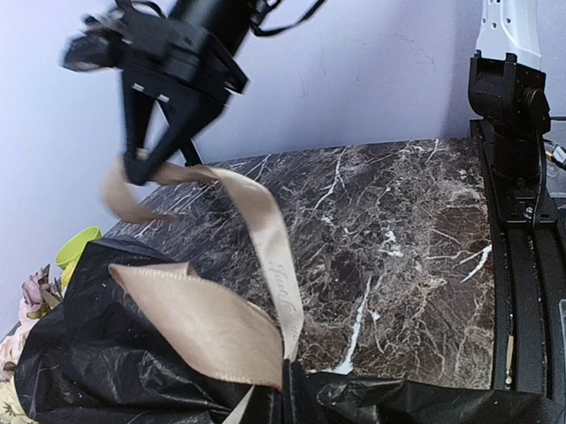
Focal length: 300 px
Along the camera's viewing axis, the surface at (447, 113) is 484 mm out.
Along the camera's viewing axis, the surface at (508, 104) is 213 mm out.
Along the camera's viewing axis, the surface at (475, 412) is 104 mm out.
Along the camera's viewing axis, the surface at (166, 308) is 83 mm out.
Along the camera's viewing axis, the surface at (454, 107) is 472 mm out.
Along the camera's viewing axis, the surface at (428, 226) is 299 mm out.
